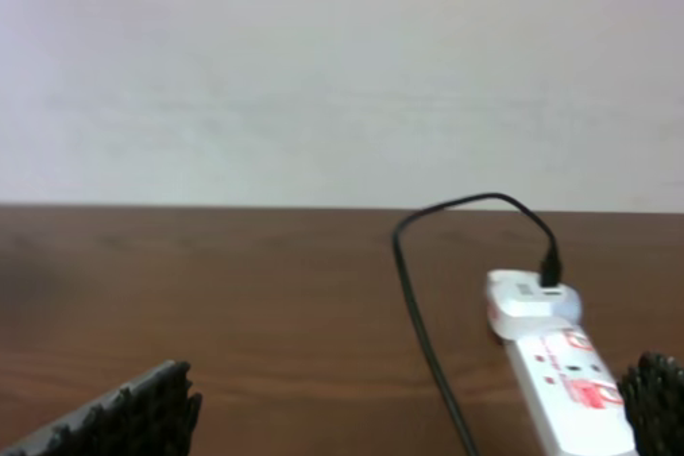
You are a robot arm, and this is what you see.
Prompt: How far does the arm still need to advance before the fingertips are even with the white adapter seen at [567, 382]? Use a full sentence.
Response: For the fingertips to be even with the white adapter seen at [567, 382], the arm must advance 0.168 metres.

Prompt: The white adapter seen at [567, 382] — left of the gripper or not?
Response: No.

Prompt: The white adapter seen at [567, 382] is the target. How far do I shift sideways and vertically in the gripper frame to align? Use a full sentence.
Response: In the gripper's own frame, pointing the fingers straight at the white adapter seen at [567, 382] calls for a shift of 0.120 metres right and 0.149 metres down.

